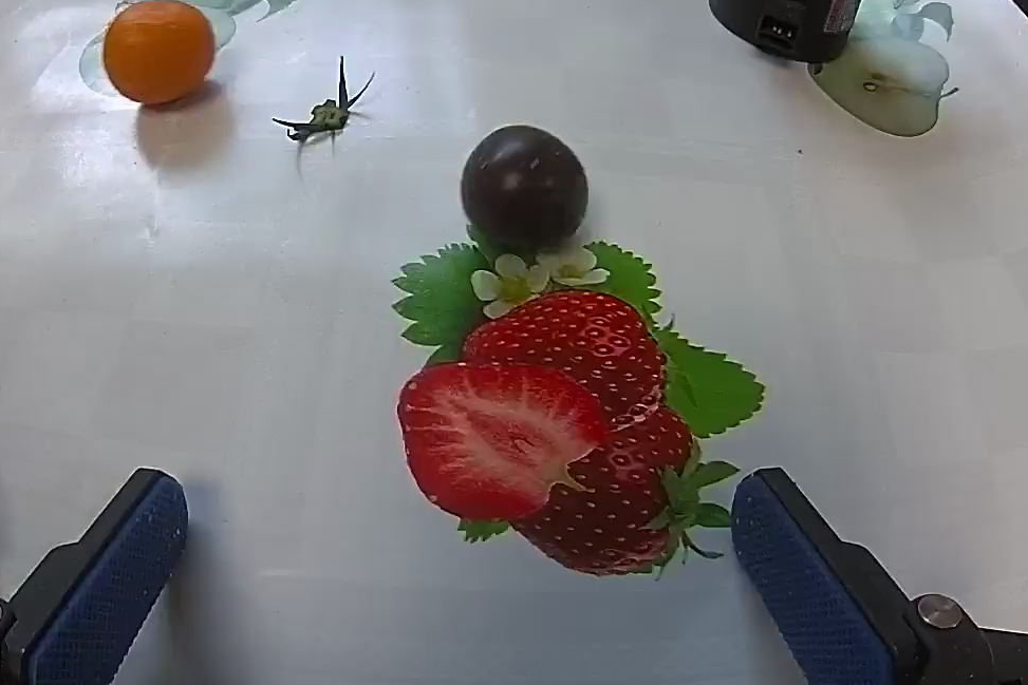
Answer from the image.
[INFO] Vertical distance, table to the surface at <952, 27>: 2.6 cm
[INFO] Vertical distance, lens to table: 11.4 cm
